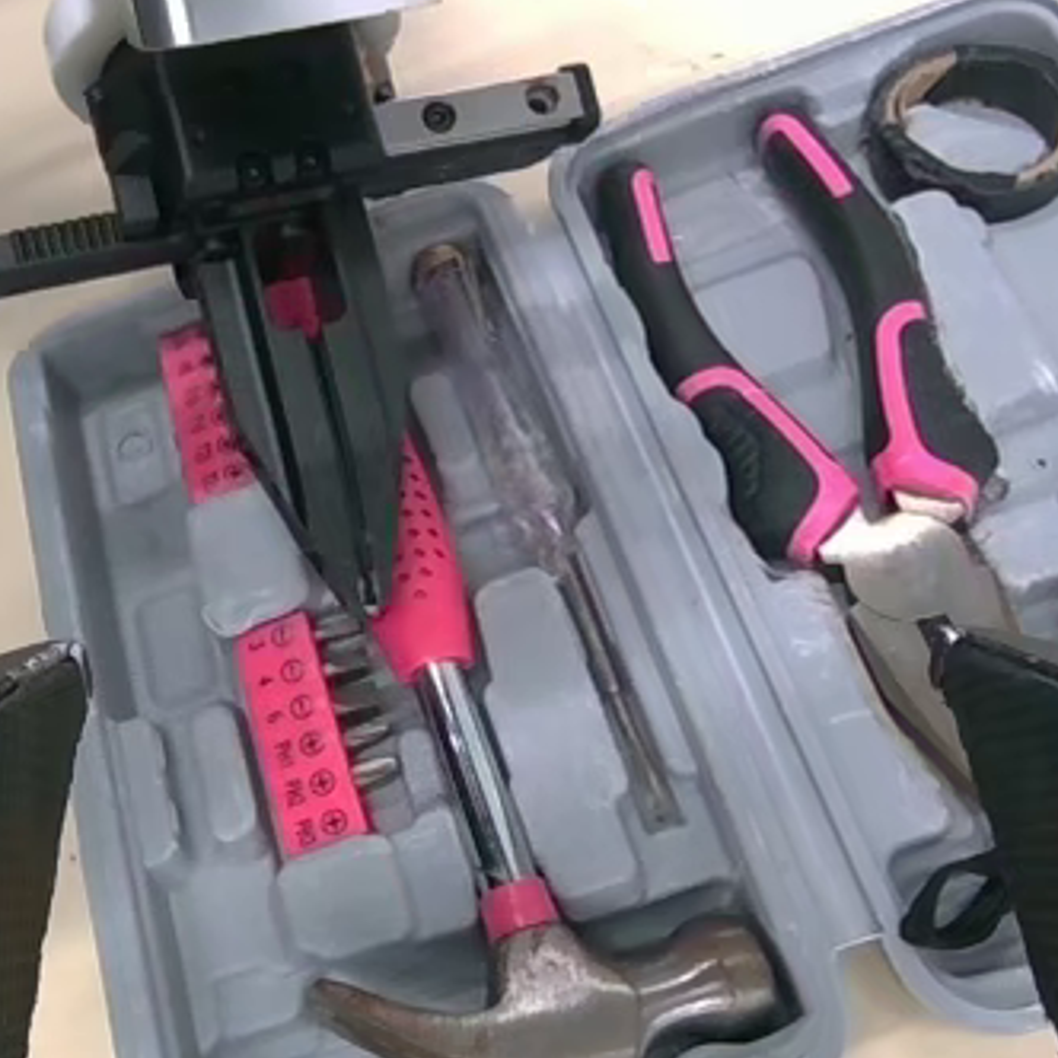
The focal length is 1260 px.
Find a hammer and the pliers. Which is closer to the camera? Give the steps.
Hammer: at (581, 1018), depth ≈ 20.8 cm
Pliers: at (900, 552), depth ≈ 23.3 cm
Compare the depths: 20.8 < 23.3
Answer: hammer
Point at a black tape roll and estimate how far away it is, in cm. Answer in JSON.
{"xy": [1011, 78], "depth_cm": 28.0}
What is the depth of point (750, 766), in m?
0.219
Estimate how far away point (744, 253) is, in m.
0.274
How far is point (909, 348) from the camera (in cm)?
24.4
